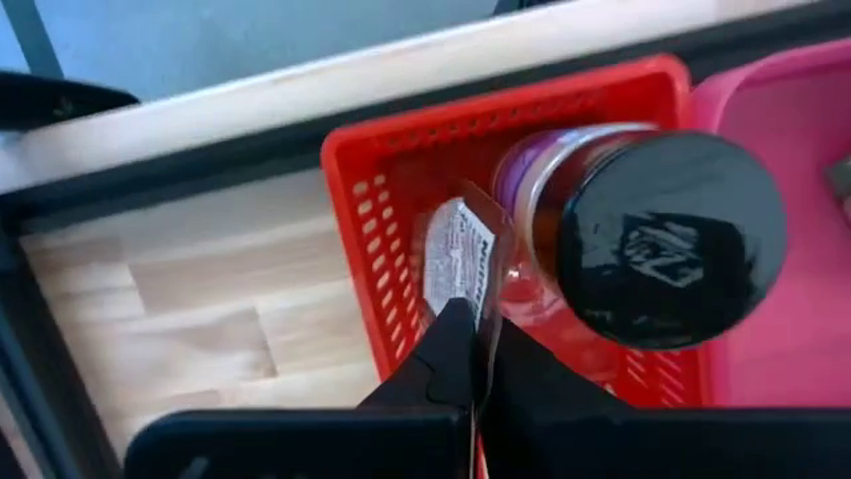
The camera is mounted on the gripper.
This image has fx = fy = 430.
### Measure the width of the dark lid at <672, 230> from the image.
4.3 cm

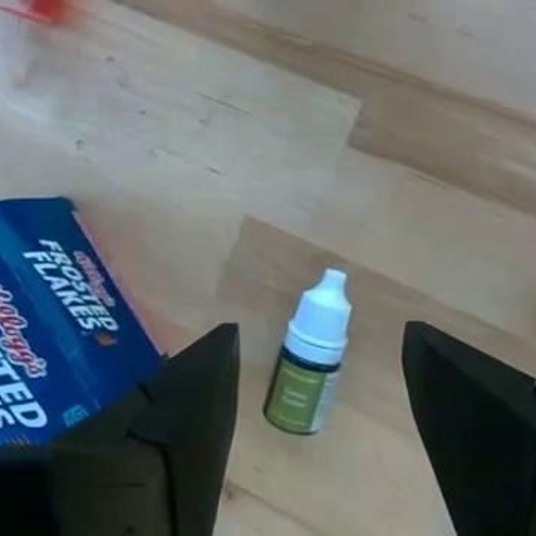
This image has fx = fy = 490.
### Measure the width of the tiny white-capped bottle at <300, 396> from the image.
1.7 cm

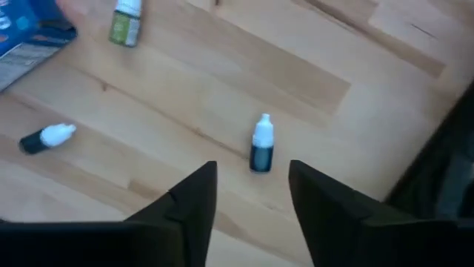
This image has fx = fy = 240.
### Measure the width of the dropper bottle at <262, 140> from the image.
1.7 cm

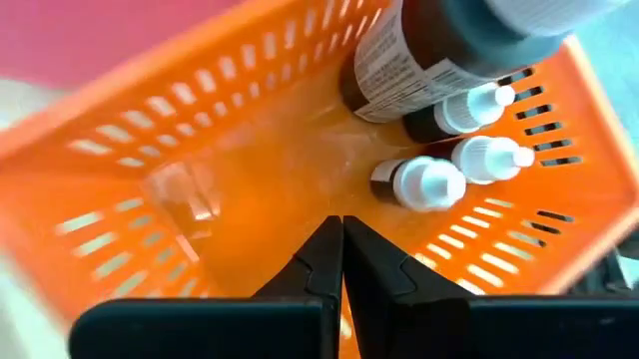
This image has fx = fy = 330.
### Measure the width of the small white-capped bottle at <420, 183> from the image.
1.9 cm

